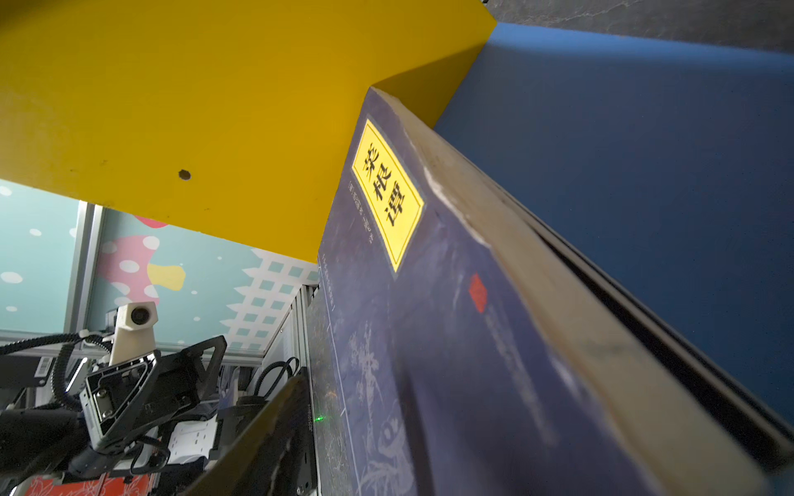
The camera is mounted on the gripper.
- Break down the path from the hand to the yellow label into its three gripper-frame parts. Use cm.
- 0.4cm right; 4.8cm up; 4.7cm forward
